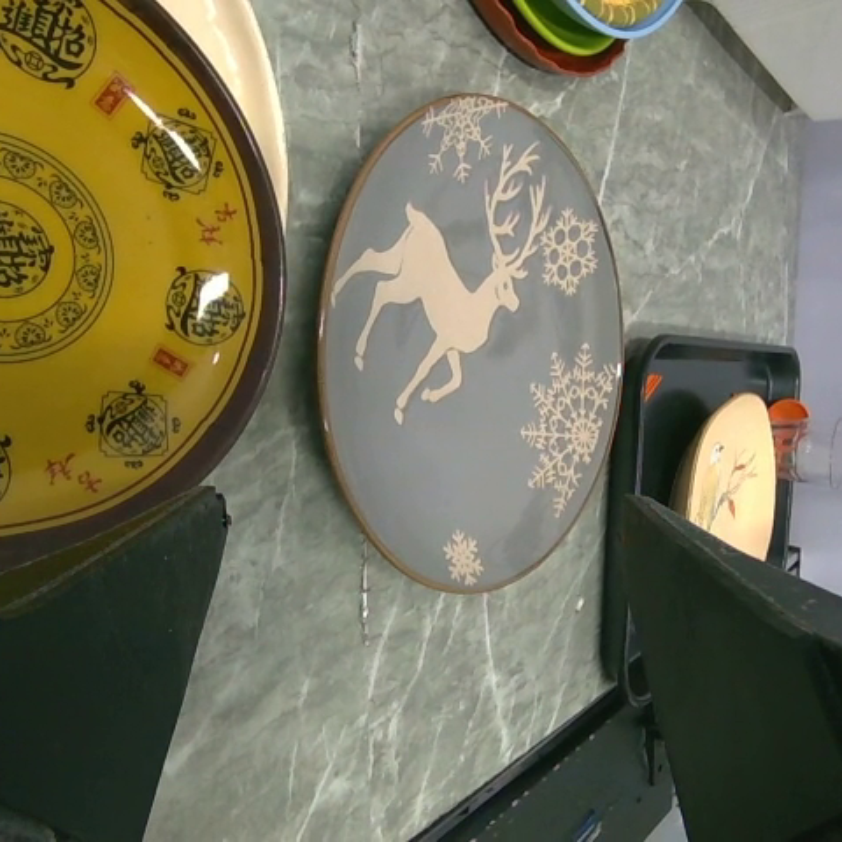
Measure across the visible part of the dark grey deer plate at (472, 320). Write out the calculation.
Physical size ~ 20.7 cm
Opposite edges: (470, 95), (470, 590)
Apparent size = 590 - 95 = 495 px
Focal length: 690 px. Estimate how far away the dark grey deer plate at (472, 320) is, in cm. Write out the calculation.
Distance from the camera = focal length * physical size / apparent size = 690 * 20.7 / 495 = 28.9 cm
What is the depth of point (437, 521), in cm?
29.4
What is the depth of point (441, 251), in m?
0.287
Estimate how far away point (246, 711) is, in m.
0.246
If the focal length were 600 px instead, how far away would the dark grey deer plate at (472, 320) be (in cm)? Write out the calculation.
Distance from the camera = focal length * physical size / apparent size = 600 * 20.7 / 495 = 25.1 cm
